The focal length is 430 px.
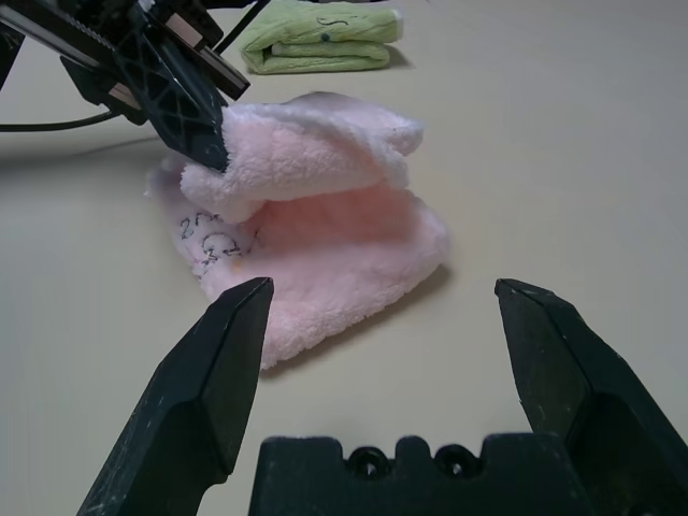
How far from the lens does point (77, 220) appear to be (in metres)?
0.263

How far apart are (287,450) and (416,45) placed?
59.6 cm

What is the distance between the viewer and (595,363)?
81 mm

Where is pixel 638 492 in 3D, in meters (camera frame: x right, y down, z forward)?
(0.049, 0.038, 0.069)

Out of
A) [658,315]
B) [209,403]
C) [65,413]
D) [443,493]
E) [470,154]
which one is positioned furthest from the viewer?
[470,154]

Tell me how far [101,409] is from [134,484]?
5.48 inches

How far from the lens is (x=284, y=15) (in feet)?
1.589

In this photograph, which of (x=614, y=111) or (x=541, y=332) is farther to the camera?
(x=614, y=111)

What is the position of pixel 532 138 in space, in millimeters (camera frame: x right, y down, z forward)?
(179, -112, 384)

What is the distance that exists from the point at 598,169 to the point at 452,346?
245 mm

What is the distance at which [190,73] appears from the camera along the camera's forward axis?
182 mm

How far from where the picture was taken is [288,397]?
188 mm

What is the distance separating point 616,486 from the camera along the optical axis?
0.073 meters

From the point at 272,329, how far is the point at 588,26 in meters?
0.778

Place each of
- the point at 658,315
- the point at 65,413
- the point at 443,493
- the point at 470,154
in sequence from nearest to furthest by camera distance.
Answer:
1. the point at 443,493
2. the point at 65,413
3. the point at 658,315
4. the point at 470,154

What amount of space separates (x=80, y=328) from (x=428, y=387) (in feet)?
0.559

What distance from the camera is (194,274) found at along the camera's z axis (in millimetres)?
234

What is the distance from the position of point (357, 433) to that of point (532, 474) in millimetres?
129

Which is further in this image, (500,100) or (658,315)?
(500,100)

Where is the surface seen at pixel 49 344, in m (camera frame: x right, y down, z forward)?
(-0.136, 0.040, 0.198)

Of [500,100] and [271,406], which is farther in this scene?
[500,100]

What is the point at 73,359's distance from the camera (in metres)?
0.193

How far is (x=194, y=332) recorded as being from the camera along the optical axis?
9.1cm
